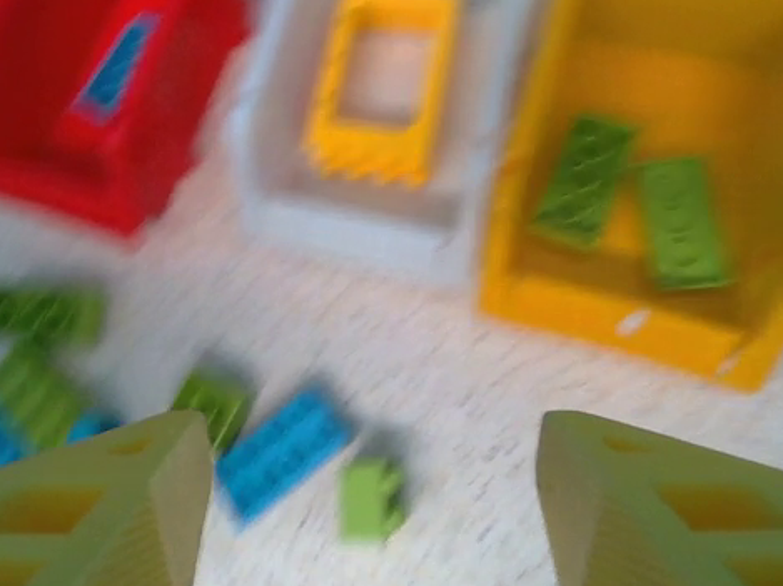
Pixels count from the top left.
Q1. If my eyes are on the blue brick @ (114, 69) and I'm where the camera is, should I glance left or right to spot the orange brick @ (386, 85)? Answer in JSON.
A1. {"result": "right"}

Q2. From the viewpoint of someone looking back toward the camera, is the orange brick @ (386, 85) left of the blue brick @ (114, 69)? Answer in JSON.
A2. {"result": "yes"}

